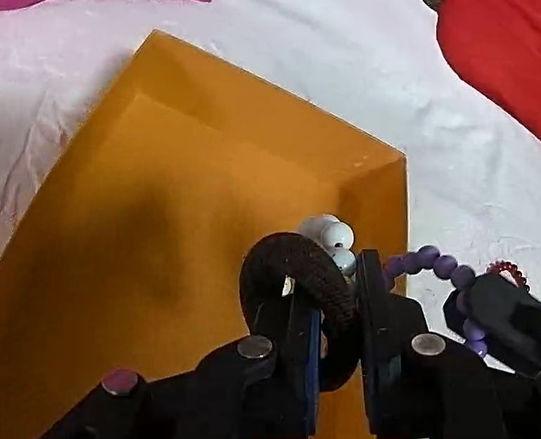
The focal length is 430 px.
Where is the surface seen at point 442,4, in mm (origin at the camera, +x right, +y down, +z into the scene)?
(343, -430, 744)

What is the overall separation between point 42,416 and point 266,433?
166 mm

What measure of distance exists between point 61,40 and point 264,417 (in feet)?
1.107

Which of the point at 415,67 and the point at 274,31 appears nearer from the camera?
the point at 274,31

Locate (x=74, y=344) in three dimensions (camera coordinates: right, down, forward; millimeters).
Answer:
(-102, 67, 202)

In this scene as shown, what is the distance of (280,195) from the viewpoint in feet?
1.028

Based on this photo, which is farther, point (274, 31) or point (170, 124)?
point (274, 31)

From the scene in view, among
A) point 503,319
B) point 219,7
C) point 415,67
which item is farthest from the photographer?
point 415,67

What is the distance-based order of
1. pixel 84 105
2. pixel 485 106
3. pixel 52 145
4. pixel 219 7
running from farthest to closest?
1. pixel 485 106
2. pixel 219 7
3. pixel 84 105
4. pixel 52 145

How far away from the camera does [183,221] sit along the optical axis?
0.267 metres

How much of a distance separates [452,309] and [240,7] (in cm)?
43.9

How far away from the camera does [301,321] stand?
0.092 metres

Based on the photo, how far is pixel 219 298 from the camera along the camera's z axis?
0.825 feet

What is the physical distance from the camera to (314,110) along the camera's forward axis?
0.284 m

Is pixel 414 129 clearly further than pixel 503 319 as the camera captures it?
Yes

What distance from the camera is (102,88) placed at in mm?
300

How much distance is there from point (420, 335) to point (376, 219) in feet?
0.715

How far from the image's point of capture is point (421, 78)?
1.882 ft

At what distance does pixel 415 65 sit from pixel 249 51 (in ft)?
0.938

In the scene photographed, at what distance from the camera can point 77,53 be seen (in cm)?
30.6

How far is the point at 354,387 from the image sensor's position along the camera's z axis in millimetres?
236

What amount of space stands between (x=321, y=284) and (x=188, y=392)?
4.3 cm

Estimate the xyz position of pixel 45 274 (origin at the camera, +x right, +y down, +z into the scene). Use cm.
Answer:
(-12.1, 3.3, 21.0)
